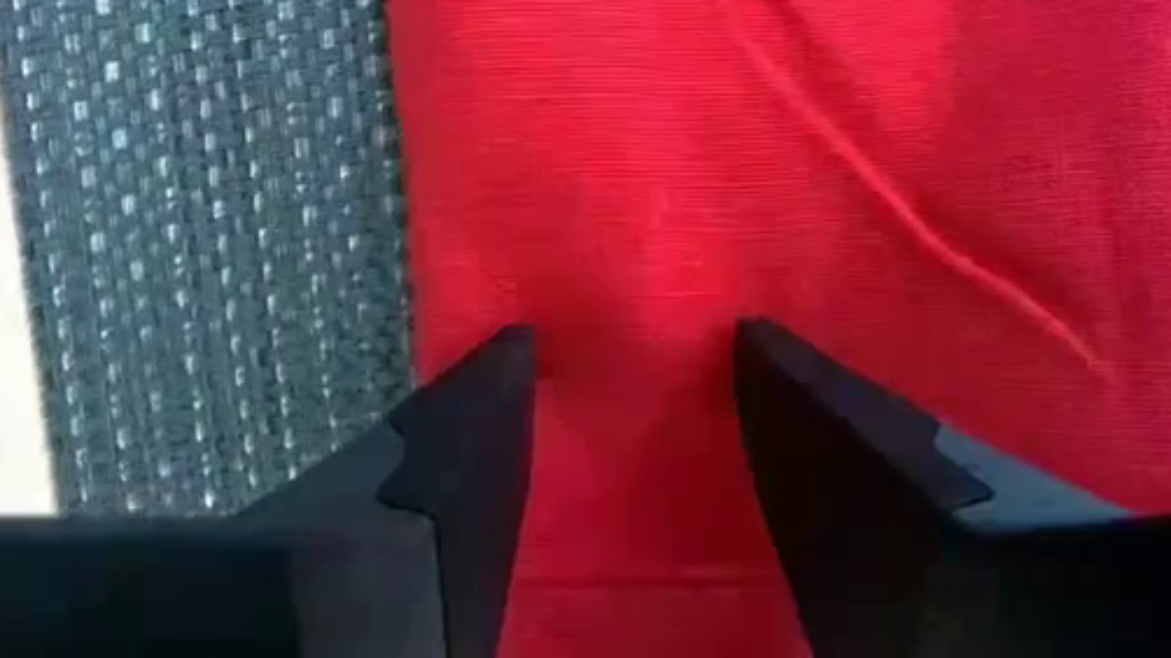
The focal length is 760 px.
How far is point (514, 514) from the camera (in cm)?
8.8
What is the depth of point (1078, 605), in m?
0.044
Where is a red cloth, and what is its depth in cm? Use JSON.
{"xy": [847, 122], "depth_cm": 10.5}
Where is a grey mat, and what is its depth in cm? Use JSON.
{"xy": [194, 145], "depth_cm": 11.3}
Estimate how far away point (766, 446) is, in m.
0.093
